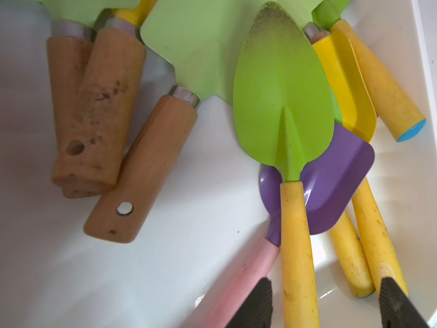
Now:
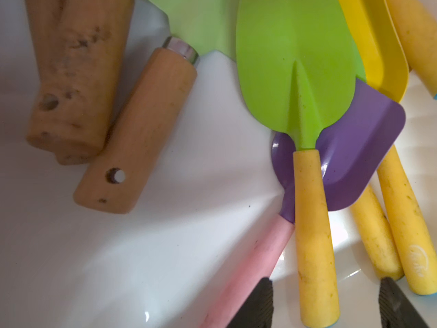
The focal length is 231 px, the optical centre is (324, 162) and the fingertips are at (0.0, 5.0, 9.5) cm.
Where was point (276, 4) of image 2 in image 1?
[268, 61]
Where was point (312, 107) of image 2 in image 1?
[297, 145]
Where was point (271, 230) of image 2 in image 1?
[258, 253]
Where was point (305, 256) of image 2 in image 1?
[289, 276]
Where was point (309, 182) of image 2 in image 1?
[294, 210]
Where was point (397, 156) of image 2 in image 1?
[368, 186]
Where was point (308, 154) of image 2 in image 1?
[293, 185]
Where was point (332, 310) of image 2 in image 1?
[313, 325]
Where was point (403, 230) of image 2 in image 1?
[373, 250]
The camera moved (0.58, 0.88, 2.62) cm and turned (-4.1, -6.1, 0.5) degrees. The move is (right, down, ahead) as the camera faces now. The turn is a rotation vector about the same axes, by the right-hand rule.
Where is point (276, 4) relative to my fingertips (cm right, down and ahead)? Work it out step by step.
Match in image 1: (268, 61)
Lens distortion: small
Corrected for the turn = (268, 61) rotated by (4.1, 6.1, -0.5) degrees = (291, 43)
Disparity in y = 43 − 4 = 39 px
Pixels from centre = 43 − 162 = -119 px
Depth = (focal length × move down − pixels from centre × move ahead) / disparity = (231 × 0.88 − (-119) × 2.62) / 39 = (203.28 − (-311.78)) / 39 = 515.06 / 39 = 13.2 cm
Right of the camera ≈ -2.8 cm
Down from the camera ≈ -8.4 cm
Offset = (right, down, depth) − fingertips = (-2.8, -8.4, 13.2) − (0.0, 5.0, 9.5) = (-2.8, -13.4, 3.7) cm
Is that point where the fingertips would close? no
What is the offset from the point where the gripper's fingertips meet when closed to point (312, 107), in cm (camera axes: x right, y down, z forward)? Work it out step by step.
Match in image 1: (297, 145)
Lens distortion: small, but non-square pixels can throw off triangulation
Depth by eye ≈ 14.4 cm
Right of the camera ≈ -0.8 cm
Down from the camera ≈ -3.2 cm
Offset = (right, down, depth) − fingertips = (-0.8, -3.2, 14.4) − (0.0, 5.0, 9.5) = (-0.8, -8.2, 4.9) cm
Is that point where the fingertips would close? no
